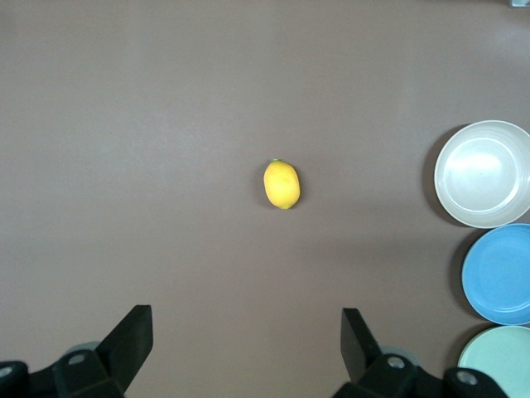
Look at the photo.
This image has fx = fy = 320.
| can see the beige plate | Yes |
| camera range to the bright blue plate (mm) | 614 |
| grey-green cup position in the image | No grey-green cup in this image |
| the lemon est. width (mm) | 62 |
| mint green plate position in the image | [498, 363] |
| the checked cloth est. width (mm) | Not in the image |
